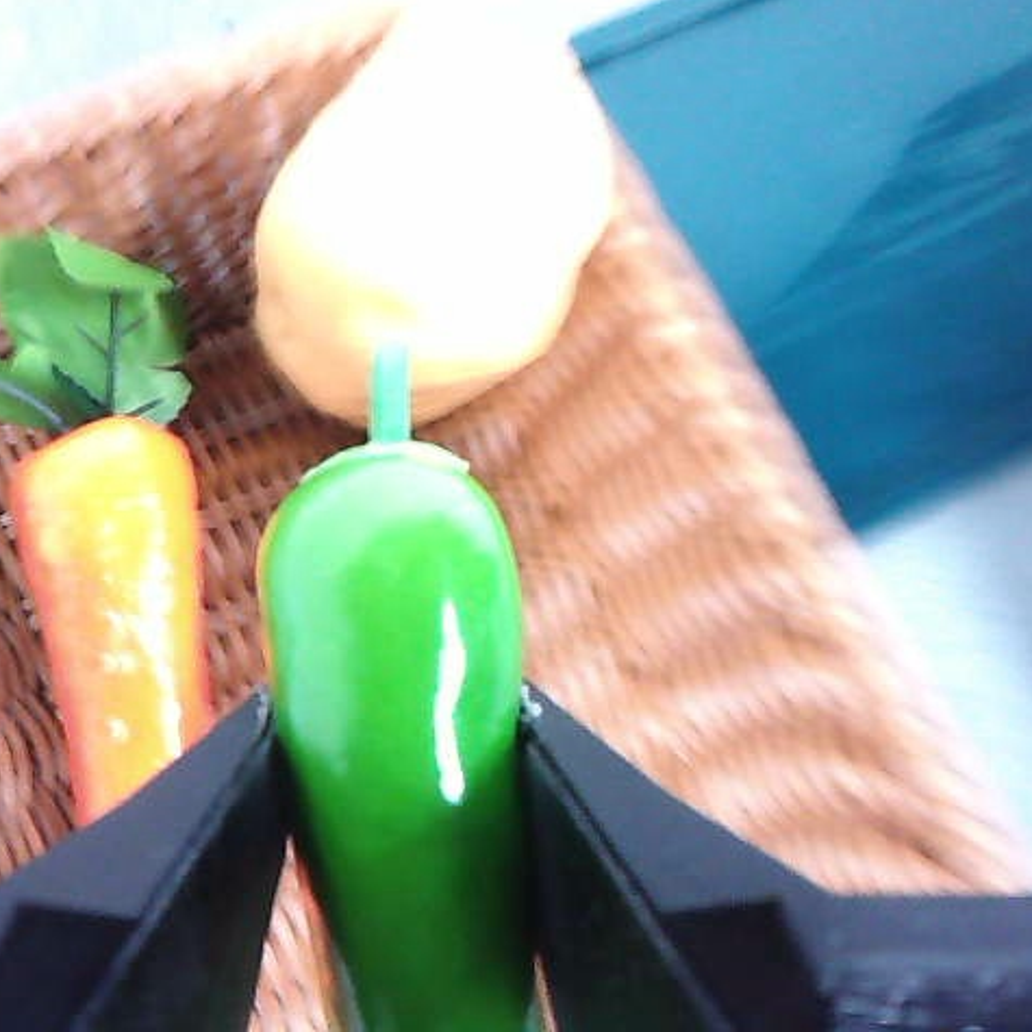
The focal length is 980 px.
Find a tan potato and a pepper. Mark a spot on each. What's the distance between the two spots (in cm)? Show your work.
Tan potato: pixel (437, 218), depth ≈ 19.1 cm
Pepper: pixel (398, 709), depth ≈ 10.0 cm
Gap across the image ≈ 7.7 cm
Depth gap = 19.1 - 10.0 = 9.1 cm
Straight-line distance = √(gap across the image² + depth gap²) = √(7.7² + 9.1²) = 11.9 cm
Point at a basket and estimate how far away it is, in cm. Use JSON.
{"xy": [731, 644], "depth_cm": 21.4}
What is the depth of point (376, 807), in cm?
10.2
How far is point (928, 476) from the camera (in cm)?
27.2
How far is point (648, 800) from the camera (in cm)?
9.6
